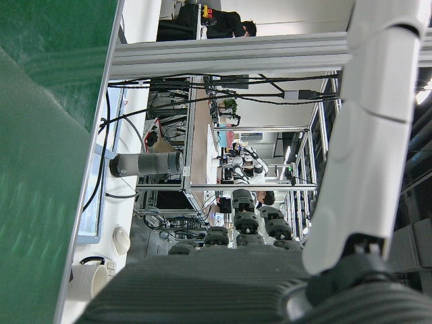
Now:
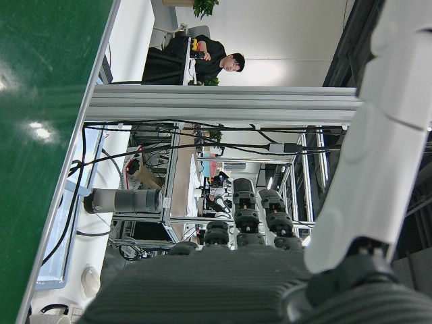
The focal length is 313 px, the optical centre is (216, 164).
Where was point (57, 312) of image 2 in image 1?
[95, 263]
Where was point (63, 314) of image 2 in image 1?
[100, 264]
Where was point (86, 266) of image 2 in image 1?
[116, 226]
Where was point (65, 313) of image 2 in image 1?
[102, 263]
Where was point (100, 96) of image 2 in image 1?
[120, 55]
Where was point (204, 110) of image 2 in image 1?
[218, 62]
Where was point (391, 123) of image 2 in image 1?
moved
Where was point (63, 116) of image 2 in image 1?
[91, 64]
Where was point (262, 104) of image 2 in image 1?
[274, 53]
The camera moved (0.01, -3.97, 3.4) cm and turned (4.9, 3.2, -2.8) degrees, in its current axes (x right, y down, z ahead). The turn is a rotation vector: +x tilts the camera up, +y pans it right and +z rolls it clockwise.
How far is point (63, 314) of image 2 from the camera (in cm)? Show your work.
In image 1: (100, 264)
Lens distortion: small
Corrected for the turn = (100, 264) rotated by (-4.9, -3.2, 2.8) degrees = (70, 291)
Shift in y = 291 - 314 = -23 px
Pixels from centre = 291 - 164 = 127 px
Depth = (focal length * move down - pixels from centre * move ahead) / shift = (313 * (-3.97) - 127 * 3.4) / (-23) = (-1242.61 - 431.8) / (-23) = -1674.41 / (-23) = 72.8 cm
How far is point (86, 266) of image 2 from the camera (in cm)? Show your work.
In image 1: (116, 226)
Lens distortion: small
Corrected for the turn = (116, 226) rotated by (-4.9, -3.2, 2.8) degrees = (90, 250)
Shift in y = 250 - 266 = -16 px
Pixels from centre = 250 - 164 = 86 px
Depth = (focal length * move down - pixels from centre * move ahead) / shift = (313 * (-3.97) - 86 * 3.4) / (-16) = (-1242.61 - 292.4) / (-16) = -1535.01 / (-16) = 95.9 cm
